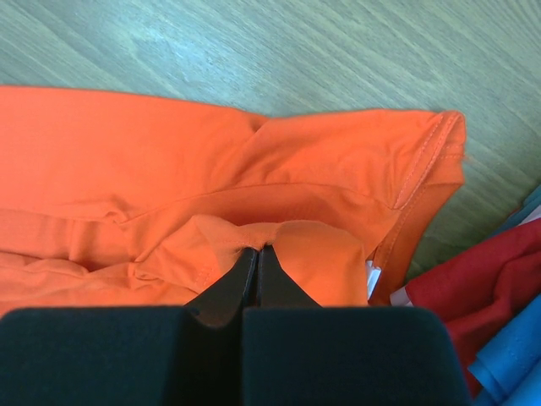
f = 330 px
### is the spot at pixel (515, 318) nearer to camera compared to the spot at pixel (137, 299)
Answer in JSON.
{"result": true}

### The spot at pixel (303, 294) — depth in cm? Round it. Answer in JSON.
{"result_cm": 9}

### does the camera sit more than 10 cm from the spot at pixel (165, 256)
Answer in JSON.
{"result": true}

